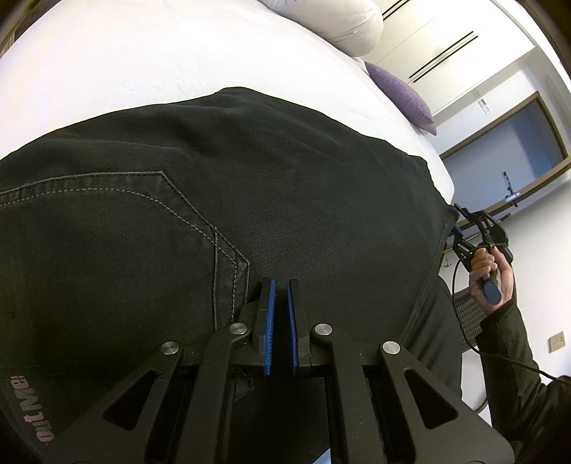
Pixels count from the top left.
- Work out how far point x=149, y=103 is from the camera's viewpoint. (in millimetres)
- Around 126 millimeters.
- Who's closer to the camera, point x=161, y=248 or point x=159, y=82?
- Point x=161, y=248.
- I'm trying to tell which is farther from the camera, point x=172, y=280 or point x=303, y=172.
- Point x=303, y=172.
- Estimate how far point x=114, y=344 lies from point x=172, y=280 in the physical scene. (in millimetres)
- Around 42 millimeters.
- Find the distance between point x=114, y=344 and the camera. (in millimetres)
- Around 62 millimeters.
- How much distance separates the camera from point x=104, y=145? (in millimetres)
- Around 80 millimeters.
